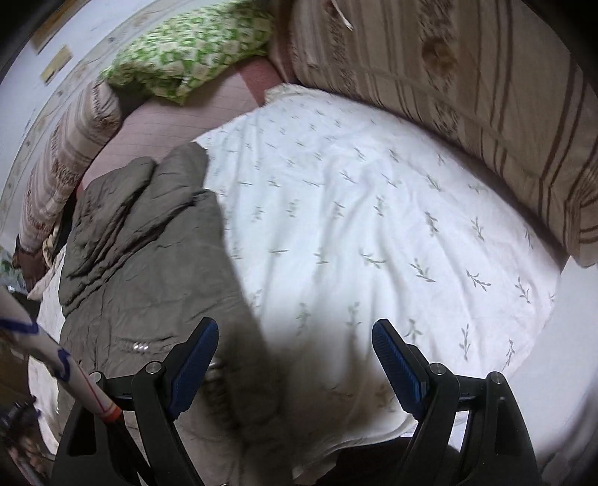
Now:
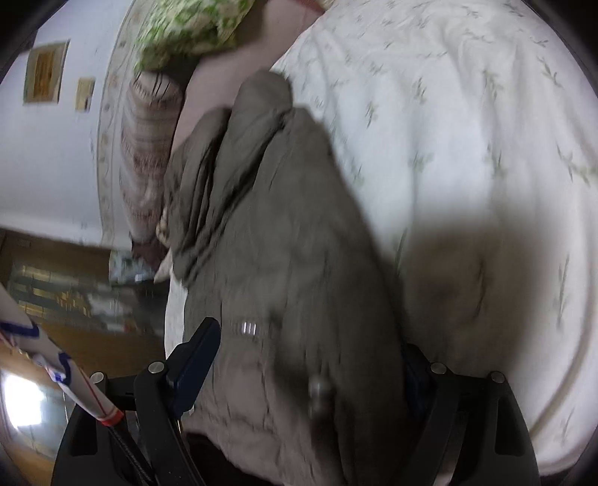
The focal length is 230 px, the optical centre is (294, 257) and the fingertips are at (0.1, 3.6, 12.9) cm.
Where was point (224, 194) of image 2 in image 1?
[131, 238]
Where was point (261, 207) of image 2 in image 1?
[166, 257]
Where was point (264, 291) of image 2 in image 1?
[158, 321]
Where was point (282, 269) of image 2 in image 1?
[178, 307]
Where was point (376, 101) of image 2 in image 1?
[262, 207]
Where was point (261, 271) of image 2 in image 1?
[157, 306]
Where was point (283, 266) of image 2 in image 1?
[180, 305]
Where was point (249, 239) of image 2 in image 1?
[149, 279]
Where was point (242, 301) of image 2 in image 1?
[136, 326]
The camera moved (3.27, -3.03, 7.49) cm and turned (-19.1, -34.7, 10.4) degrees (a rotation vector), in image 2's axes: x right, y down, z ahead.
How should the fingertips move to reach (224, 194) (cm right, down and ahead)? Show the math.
Match in image 1: (131, 238)
Lens distortion: too large to triangulate
Depth by eye ≈ 28.6 cm
Right of the camera ≈ -9.3 cm
Down from the camera ≈ -8.4 cm
From the fingertips = (right, down, depth) − fingertips = (-9.3, -8.4, 28.6) − (0.1, 3.6, 12.9) = (-9.4, -12.0, 15.7) cm
Between the fingers? no
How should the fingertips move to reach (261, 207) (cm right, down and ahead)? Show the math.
Match in image 1: (166, 257)
Lens distortion: too large to triangulate
Depth by eye ≈ 19.2 cm
Right of the camera = (x − centre x) × depth / focal length = (261 − 294) × 19.2 / 230 = -2.8 cm
Down from the camera = (y − centre y) × depth / focal length = (207 − 257) × 19.2 / 230 = -4.2 cm
From the fingertips = (right, down, depth) − fingertips = (-2.8, -4.2, 19.2) − (0.1, 3.6, 12.9) = (-2.9, -7.8, 6.3) cm
Between the fingers? no
